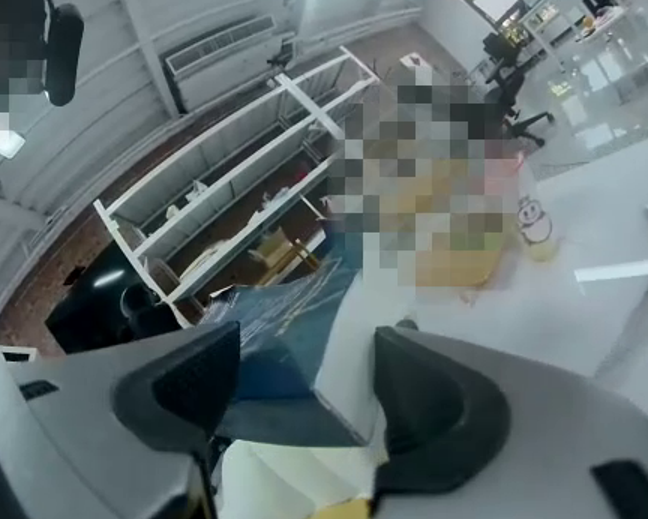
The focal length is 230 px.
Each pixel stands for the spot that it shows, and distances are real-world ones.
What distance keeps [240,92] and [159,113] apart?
0.99m

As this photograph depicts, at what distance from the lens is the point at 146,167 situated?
1851 millimetres

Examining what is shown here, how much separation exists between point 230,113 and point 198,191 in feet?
3.79

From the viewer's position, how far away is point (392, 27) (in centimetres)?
284.0

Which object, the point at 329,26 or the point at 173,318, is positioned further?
the point at 329,26

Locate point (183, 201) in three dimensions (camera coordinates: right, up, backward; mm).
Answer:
(-1393, 534, -1946)

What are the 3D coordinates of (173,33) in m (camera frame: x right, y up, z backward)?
(-1.329, 1.931, -1.114)

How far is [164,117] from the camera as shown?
1.92 m

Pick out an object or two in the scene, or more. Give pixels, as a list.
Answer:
- book (270,366)

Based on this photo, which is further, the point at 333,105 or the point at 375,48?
the point at 375,48

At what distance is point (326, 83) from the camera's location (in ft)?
7.12

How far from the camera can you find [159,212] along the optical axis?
1.85 metres

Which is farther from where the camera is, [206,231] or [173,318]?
[206,231]

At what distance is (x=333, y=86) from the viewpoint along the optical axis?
2.39 m

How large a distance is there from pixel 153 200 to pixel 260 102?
1295 mm

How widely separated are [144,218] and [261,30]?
7.392 feet

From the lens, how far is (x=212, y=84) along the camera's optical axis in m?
1.75

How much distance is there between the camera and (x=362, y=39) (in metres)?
2.67
